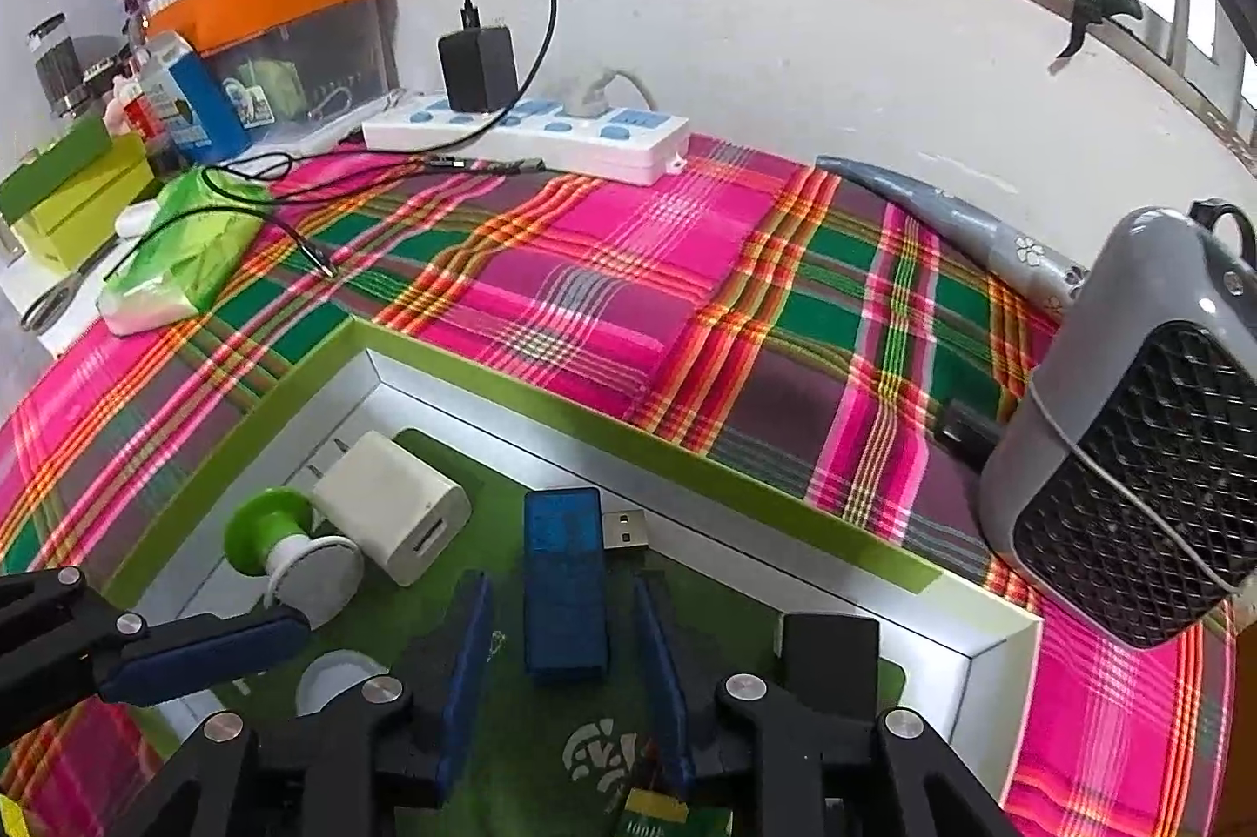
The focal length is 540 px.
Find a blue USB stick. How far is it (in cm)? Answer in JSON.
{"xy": [565, 591], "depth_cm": 13.3}
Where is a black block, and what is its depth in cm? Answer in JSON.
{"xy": [830, 643], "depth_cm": 11.0}
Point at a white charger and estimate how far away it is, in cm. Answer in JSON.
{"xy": [395, 508], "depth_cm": 14.5}
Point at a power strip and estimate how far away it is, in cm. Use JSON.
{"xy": [526, 130], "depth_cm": 30.2}
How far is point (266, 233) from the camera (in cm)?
30.6
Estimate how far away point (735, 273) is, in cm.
23.5
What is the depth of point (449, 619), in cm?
9.9
